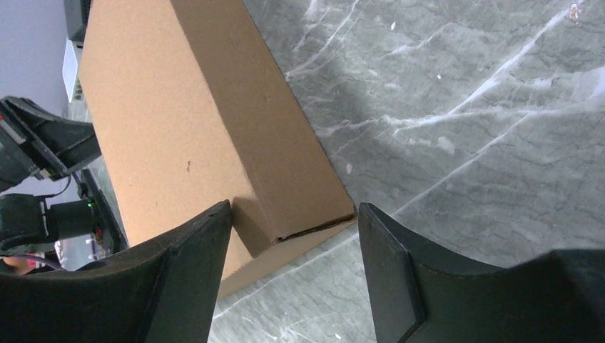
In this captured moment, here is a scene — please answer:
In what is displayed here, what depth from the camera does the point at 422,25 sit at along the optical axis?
0.14 metres

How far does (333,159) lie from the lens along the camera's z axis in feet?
0.60

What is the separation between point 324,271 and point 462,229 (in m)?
0.09

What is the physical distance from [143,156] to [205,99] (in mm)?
95

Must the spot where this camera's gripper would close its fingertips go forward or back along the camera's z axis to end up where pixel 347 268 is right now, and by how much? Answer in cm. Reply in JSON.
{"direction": "forward", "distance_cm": 3.5}

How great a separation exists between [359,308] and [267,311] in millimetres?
93

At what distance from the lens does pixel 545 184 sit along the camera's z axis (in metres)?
0.12

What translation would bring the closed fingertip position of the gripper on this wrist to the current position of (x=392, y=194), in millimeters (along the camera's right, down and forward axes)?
(49, -6, 10)

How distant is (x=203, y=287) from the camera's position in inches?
4.19

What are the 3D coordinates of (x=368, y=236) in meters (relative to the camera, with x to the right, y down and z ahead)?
(0.024, 0.026, 0.122)

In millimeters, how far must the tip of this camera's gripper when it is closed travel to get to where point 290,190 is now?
10

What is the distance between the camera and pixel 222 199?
0.15 metres

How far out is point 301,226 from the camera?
0.454 feet

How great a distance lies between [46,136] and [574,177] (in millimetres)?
473

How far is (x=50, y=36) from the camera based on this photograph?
0.59 m

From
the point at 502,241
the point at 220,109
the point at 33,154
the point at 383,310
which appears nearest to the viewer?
the point at 383,310

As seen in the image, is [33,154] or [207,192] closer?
[207,192]

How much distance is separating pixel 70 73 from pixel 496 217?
0.64 meters

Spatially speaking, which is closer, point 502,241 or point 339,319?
point 502,241

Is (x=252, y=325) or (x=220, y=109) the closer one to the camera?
(x=220, y=109)

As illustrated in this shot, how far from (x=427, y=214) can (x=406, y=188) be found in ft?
0.05

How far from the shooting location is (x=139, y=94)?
0.21 metres

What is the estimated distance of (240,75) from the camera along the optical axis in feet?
0.56

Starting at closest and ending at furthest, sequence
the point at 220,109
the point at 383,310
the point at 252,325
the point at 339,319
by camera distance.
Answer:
the point at 383,310, the point at 220,109, the point at 339,319, the point at 252,325

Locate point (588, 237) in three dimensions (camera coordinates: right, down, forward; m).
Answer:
(0.099, 0.024, 0.108)

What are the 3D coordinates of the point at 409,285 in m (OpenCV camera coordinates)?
(0.025, 0.028, 0.075)

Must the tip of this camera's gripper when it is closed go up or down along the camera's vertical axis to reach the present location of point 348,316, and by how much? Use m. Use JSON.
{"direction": "down", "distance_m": 0.071}
